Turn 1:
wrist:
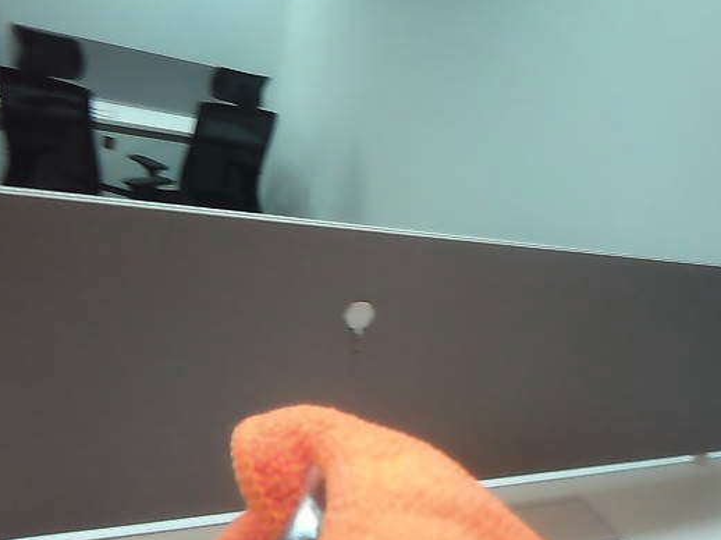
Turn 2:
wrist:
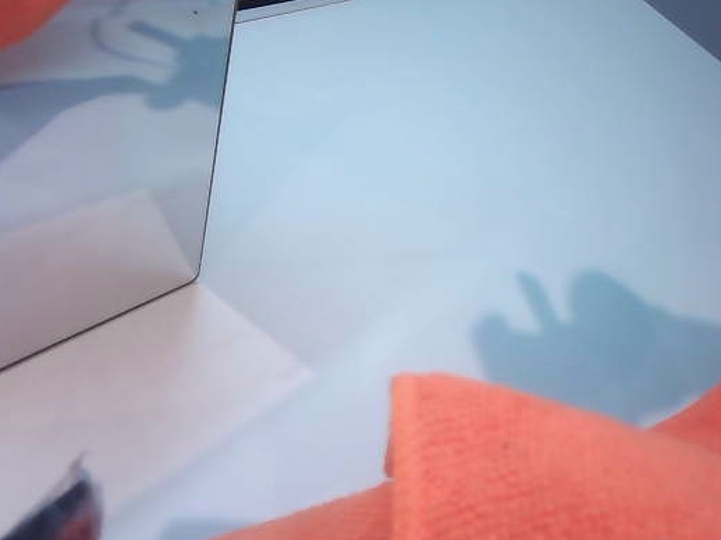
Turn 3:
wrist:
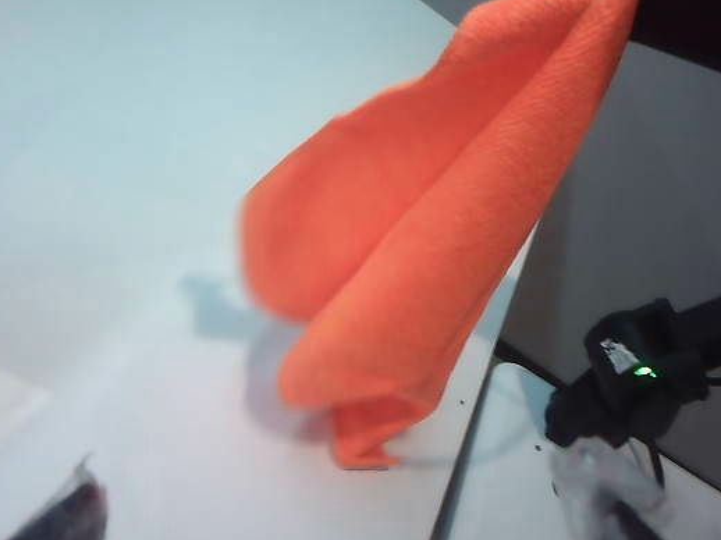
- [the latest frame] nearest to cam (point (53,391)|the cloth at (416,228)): the cloth at (416,228)
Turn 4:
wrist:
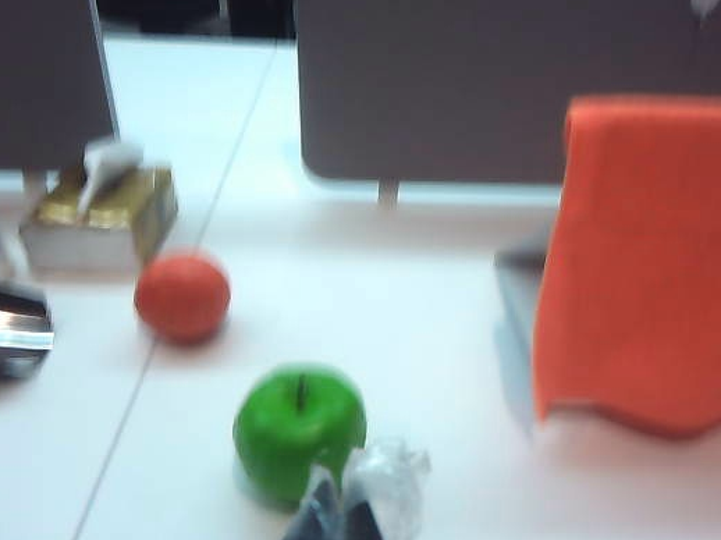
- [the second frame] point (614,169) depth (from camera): 0.66 m
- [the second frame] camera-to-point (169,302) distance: 0.40 m
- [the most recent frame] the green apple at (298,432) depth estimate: 0.36 m
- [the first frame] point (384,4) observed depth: 2.90 m
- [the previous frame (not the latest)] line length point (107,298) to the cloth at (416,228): 0.25 m
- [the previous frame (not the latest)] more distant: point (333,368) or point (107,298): point (107,298)
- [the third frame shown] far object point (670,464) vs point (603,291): point (603,291)
